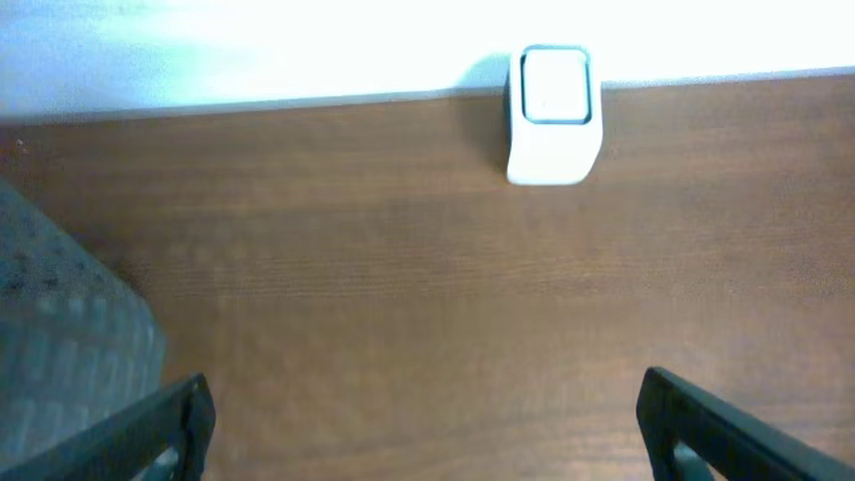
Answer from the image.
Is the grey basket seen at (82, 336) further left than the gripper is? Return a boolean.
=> True
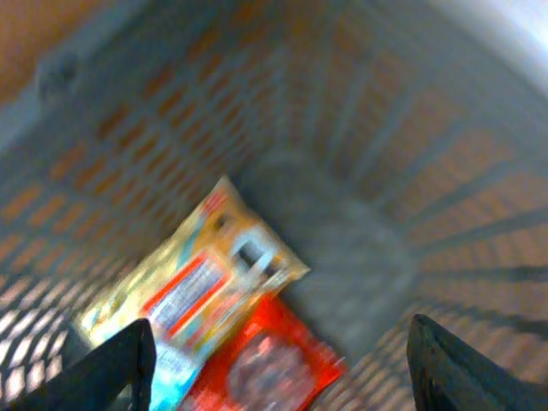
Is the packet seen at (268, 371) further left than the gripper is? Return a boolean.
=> True
